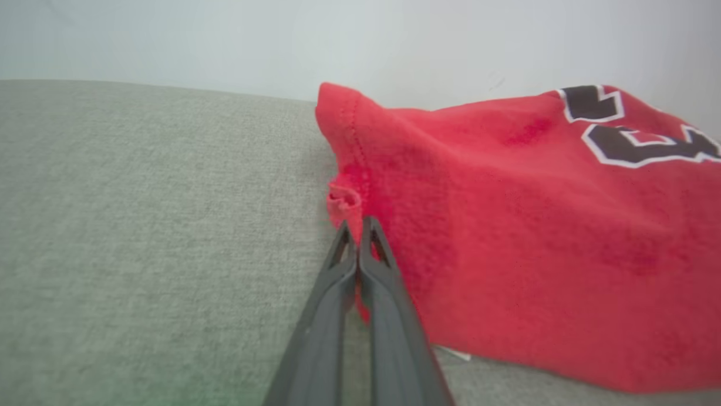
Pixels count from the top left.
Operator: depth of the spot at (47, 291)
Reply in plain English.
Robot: Roughly 0.079m.
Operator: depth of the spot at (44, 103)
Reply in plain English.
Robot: Roughly 0.159m.
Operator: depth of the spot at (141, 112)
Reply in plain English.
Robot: Roughly 0.163m.
